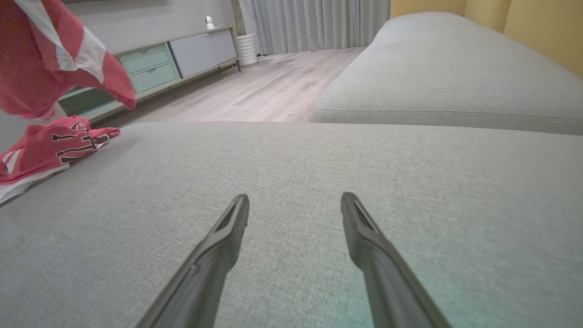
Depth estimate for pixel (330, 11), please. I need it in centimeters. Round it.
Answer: 319 centimetres
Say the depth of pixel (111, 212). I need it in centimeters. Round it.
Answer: 22 centimetres
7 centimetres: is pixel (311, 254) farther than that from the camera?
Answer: yes
